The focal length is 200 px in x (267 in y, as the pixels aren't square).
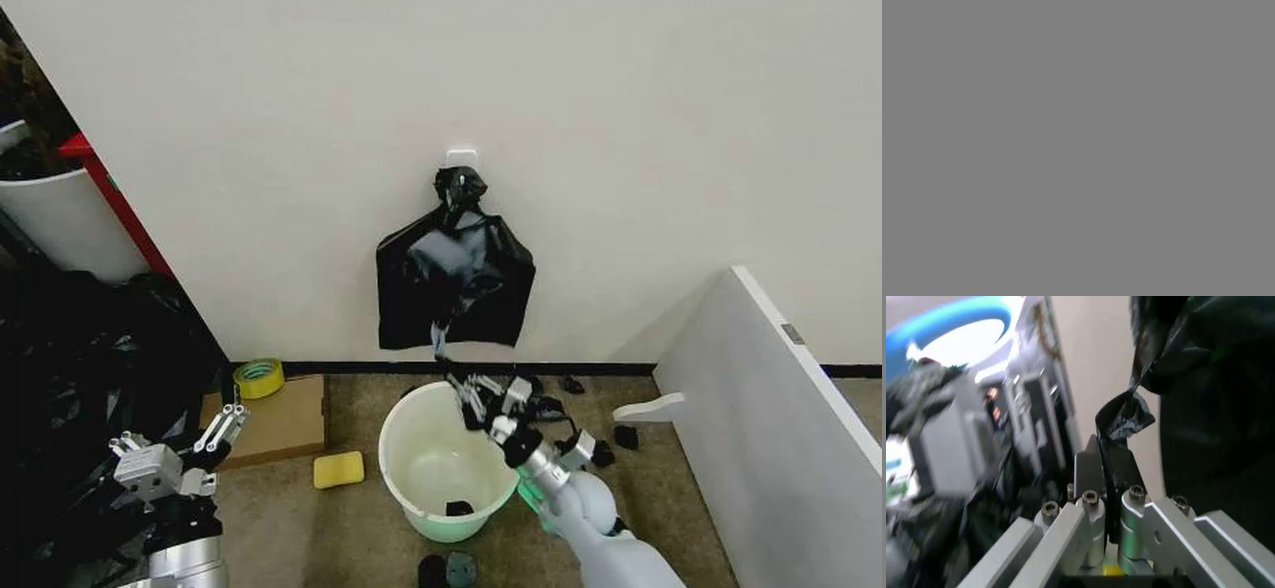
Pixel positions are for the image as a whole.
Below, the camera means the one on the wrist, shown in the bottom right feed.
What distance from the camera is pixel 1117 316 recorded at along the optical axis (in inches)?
18.84

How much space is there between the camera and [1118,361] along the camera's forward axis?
19.97 inches

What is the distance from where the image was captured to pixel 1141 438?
497mm

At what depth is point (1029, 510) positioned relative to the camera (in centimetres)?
76.7

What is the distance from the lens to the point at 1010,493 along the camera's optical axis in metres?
0.858

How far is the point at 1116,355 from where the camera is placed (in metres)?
0.509

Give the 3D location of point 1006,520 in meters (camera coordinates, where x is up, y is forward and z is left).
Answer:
(-0.235, 0.796, 0.289)

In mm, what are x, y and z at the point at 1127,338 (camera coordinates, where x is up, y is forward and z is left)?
(186, 470, -116)

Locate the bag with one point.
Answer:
(1122,420)

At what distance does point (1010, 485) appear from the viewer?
87.3 cm

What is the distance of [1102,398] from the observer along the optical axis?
0.596 meters
